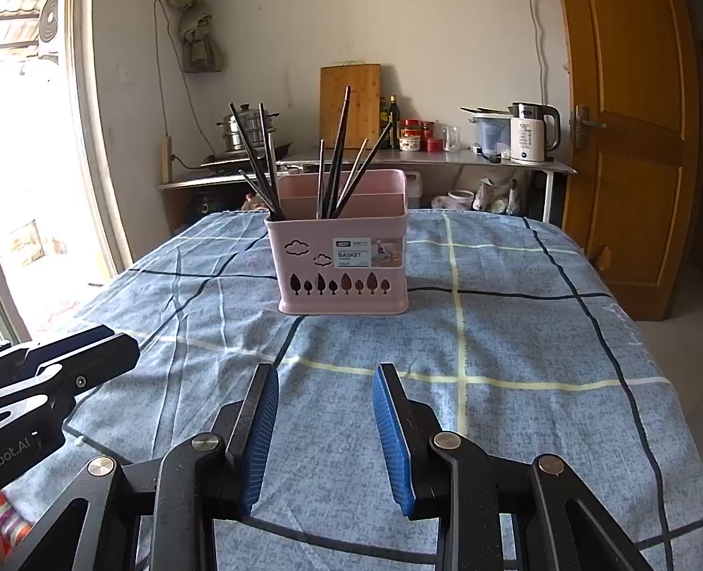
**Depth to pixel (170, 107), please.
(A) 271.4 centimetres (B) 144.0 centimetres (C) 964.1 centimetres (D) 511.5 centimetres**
(B)

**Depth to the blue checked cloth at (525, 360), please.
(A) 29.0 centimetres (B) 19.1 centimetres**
(A)

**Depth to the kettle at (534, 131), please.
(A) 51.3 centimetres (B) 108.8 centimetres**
(B)

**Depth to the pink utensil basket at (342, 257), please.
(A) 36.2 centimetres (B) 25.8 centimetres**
(A)

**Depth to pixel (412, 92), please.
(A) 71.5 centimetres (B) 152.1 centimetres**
(B)

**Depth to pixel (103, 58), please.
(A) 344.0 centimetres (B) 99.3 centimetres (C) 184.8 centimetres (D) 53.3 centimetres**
(B)

